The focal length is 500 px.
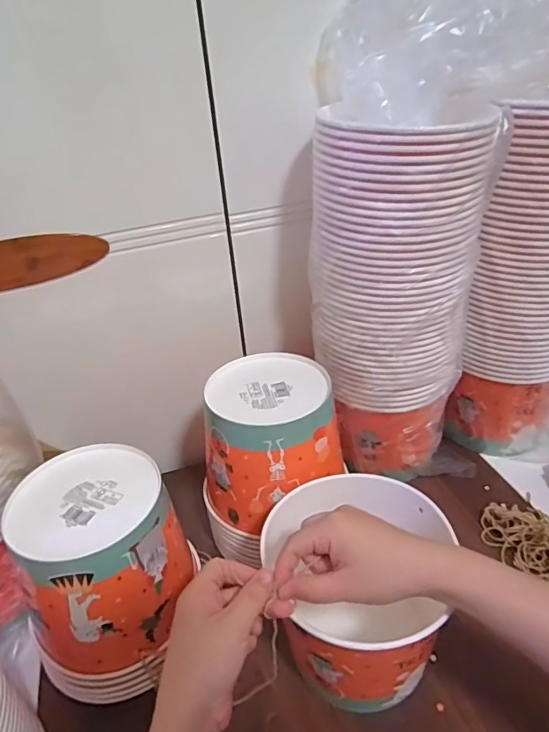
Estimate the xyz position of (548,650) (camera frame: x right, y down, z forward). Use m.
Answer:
(0.170, 0.176, 0.313)

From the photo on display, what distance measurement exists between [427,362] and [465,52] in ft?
0.937

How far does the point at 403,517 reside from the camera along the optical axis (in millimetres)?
470

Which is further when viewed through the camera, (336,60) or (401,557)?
(336,60)

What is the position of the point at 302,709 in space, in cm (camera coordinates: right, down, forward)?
(2.5, 30.1, 44.3)

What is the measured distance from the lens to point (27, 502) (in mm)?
441

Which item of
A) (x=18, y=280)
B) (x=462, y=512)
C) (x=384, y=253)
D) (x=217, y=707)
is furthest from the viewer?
(x=462, y=512)

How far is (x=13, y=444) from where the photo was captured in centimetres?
45.9

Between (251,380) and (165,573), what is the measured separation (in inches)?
8.14

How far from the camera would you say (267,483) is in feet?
1.615

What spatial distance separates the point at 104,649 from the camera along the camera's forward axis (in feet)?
1.399

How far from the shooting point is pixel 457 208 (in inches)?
17.39

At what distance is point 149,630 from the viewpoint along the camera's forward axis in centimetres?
44.0

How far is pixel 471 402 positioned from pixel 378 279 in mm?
264

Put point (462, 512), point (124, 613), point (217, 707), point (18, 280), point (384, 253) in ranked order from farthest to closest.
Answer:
point (462, 512) > point (18, 280) > point (384, 253) > point (124, 613) > point (217, 707)

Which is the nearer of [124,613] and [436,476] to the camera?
[124,613]

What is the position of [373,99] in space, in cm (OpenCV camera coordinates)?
(8.8, -23.9, 44.4)

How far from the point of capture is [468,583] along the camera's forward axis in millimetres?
332

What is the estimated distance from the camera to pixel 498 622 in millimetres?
325

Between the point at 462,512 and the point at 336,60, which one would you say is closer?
the point at 336,60

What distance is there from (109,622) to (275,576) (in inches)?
6.04

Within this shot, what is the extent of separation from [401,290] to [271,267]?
0.620 ft

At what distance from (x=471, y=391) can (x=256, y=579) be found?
15.54 inches
